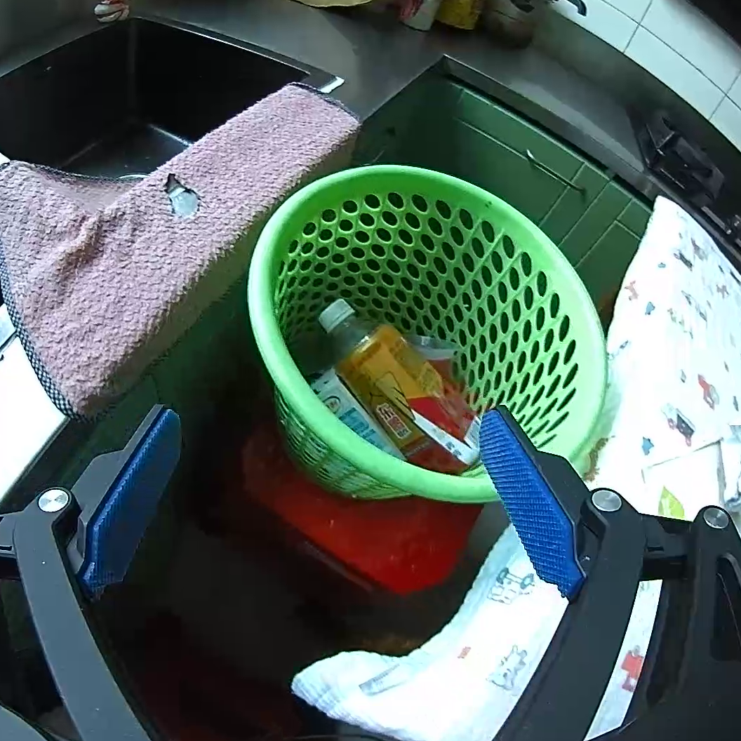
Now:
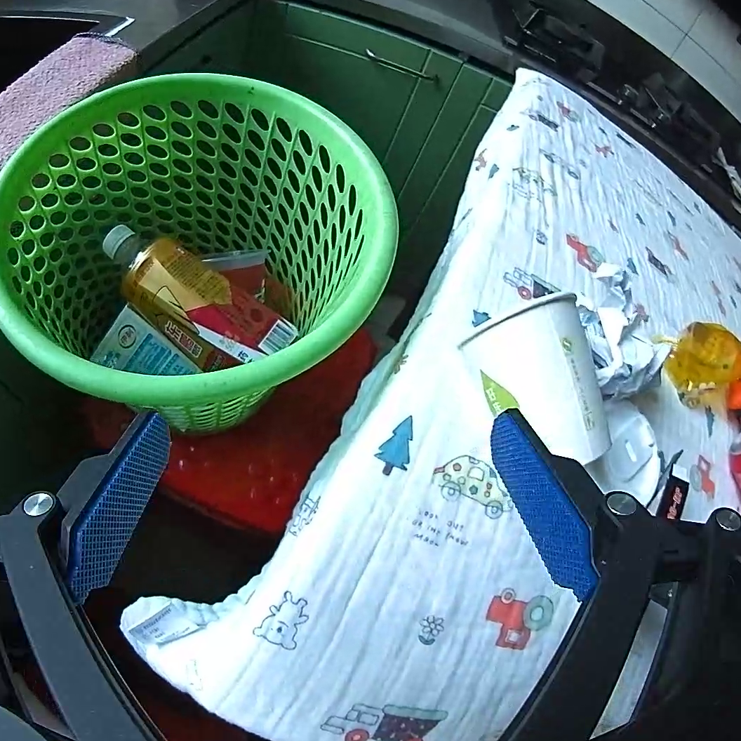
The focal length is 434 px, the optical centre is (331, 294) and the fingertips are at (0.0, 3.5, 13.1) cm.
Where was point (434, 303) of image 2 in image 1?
[613, 426]
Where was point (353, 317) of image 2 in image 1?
[585, 440]
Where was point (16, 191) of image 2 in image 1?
[281, 257]
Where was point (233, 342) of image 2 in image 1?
[444, 433]
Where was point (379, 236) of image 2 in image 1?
[598, 370]
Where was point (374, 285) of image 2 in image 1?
[597, 415]
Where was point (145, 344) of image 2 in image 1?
[347, 416]
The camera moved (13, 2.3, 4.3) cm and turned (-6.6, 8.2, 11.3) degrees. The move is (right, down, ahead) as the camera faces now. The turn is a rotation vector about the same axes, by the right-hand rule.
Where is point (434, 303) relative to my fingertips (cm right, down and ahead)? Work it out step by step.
Match in image 1: (613, 426)
Lens distortion: too large to triangulate
Depth by eye ≈ 27.1 cm
Right of the camera = (x - centre x) * depth / focal length = (434 - 331) * 27.1 / 434 = 6.4 cm
Down from the camera = (y - centre y) * depth / focal length = (303 - 294) * 27.1 / 434 = 0.6 cm
From the fingertips = (right, down, depth) - fingertips = (6.4, 0.6, 27.1) - (0.0, 3.5, 13.1) = (6.4, -2.9, 14.0) cm
Would the fingertips close on that exact spot? no
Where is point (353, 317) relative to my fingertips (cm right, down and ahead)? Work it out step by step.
Match in image 1: (585, 440)
Lens distortion: too large to triangulate
Depth by eye ≈ 22.1 cm
Right of the camera = (x - centre x) * depth / focal length = (353 - 331) * 22.1 / 434 = 1.1 cm
Down from the camera = (y - centre y) * depth / focal length = (317 - 294) * 22.1 / 434 = 1.2 cm
From the fingertips = (right, down, depth) - fingertips = (1.1, 1.2, 22.1) - (0.0, 3.5, 13.1) = (1.1, -2.3, 9.0) cm
Would the fingertips close on that exact spot? no
